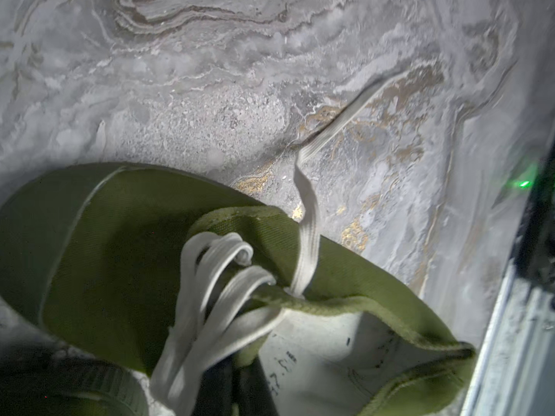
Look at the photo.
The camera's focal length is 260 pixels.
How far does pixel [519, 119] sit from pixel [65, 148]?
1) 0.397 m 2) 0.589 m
1) 0.397 m
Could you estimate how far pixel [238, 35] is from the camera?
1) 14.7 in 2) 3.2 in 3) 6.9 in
3) 6.9 in
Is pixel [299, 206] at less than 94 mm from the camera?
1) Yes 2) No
2) No
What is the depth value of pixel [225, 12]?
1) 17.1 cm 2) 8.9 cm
1) 17.1 cm
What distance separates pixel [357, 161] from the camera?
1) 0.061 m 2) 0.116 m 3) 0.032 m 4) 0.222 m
4) 0.222 m
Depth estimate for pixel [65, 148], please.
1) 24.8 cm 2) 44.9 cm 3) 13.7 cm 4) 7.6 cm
3) 13.7 cm
